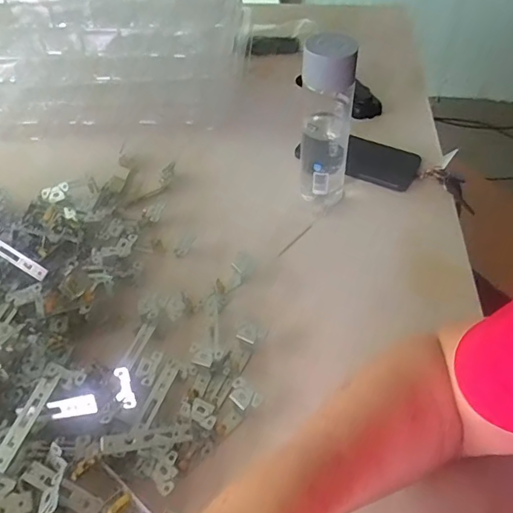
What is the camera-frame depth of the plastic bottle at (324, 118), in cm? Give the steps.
Opposite edges: (331, 32), (320, 205)
Actual size across the line of sight ≈ 19.9 cm
Size in the image = √((331 - 320)² + (205 - 32)²) = 173 px
Focal length ≈ 470 px
Depth = focal length × actual size / size in the image = 470 × 19.9 / 173 = 54.1 cm
